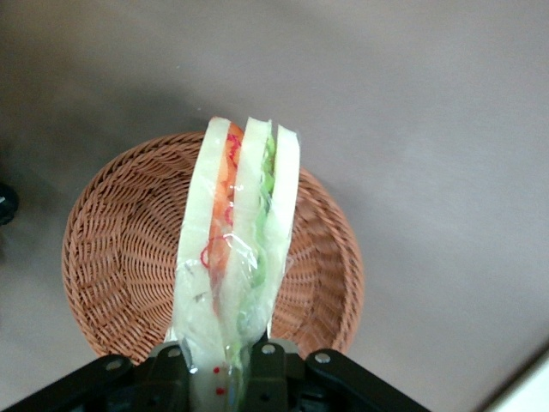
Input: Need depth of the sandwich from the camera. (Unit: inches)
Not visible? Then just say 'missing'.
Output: Somewhere near 5.3 in.
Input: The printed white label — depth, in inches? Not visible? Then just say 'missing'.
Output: missing
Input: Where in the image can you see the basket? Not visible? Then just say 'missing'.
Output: [111, 258]
